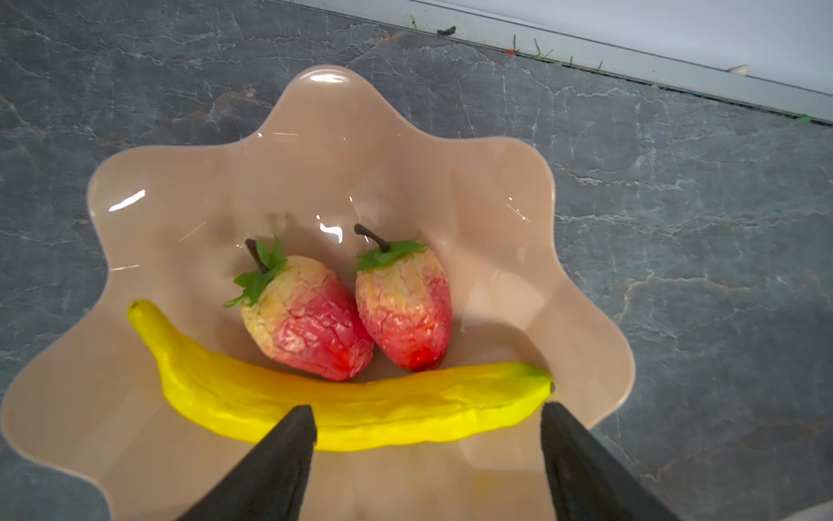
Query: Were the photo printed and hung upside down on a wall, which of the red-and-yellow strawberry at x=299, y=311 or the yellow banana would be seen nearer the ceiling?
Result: the yellow banana
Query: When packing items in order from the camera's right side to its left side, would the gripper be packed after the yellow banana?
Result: no
